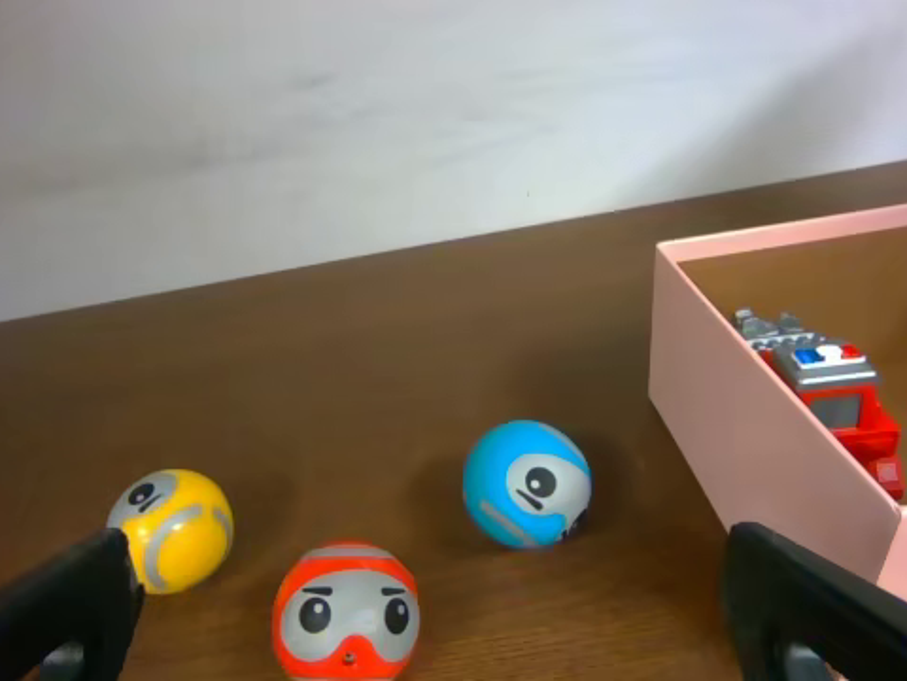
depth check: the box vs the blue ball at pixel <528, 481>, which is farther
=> Between the box and the blue ball at pixel <528, 481>, the more distant from the lens is the box.
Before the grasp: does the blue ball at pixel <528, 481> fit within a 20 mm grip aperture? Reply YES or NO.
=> NO
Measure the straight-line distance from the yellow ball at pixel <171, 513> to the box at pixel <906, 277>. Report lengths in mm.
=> Straight-line distance, the yellow ball at pixel <171, 513> to the box at pixel <906, 277>: 398 mm.
